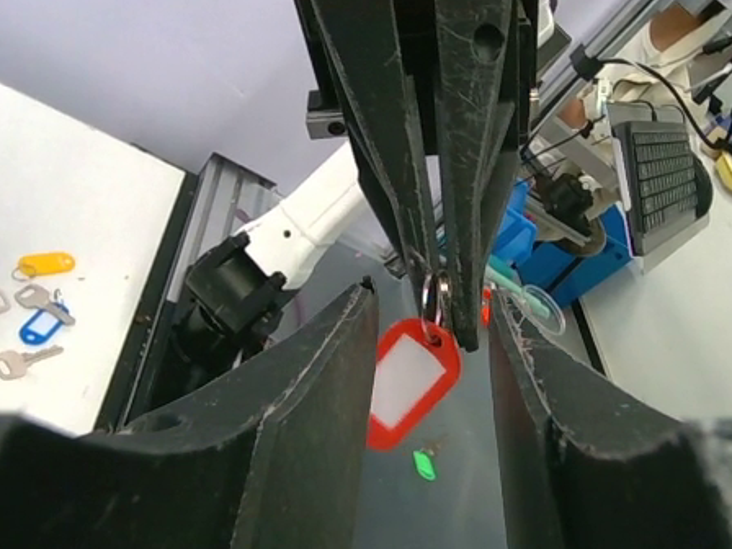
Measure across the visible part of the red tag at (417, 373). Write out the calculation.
Actual span ≈ 2.8 cm
Endpoints: (411, 428), (423, 323)
Span in pixels = √((423 - 411)² + (428 - 323)²) = 106 px
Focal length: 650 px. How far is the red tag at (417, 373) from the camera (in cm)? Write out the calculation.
Distance from the camera = focal length · actual span / span in pixels = 650 · 2.8 / 106 = 17.2 cm
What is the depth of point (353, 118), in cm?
18.4
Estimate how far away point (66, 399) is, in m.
0.521
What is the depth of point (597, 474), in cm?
4.4
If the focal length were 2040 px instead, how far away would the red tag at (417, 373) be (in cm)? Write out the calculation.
Distance from the camera = focal length · actual span / span in pixels = 2040 · 2.8 / 106 = 53.9 cm
